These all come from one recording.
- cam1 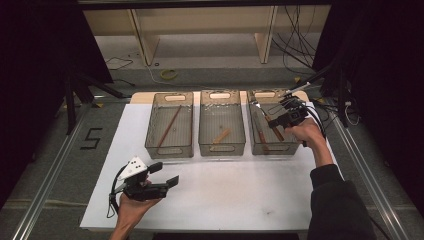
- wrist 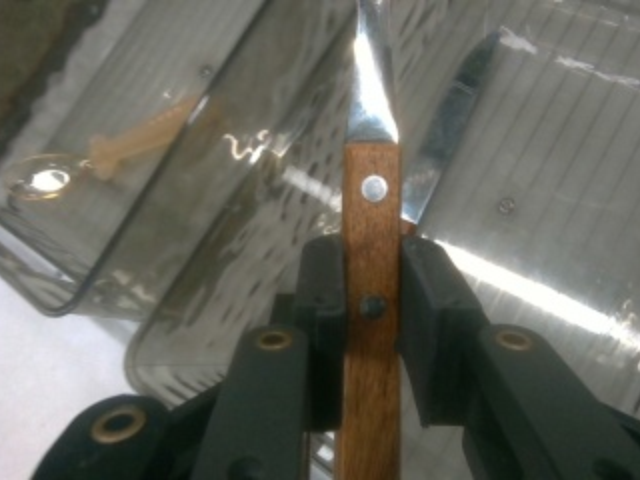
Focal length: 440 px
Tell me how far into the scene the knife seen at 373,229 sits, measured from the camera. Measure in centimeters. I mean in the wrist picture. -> That's 8.5cm.
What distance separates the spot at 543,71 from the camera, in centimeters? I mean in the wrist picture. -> Approximately 20.4cm.
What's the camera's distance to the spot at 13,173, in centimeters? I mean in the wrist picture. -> About 26.6cm.
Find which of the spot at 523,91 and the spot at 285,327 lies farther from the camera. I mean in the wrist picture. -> The more distant is the spot at 523,91.
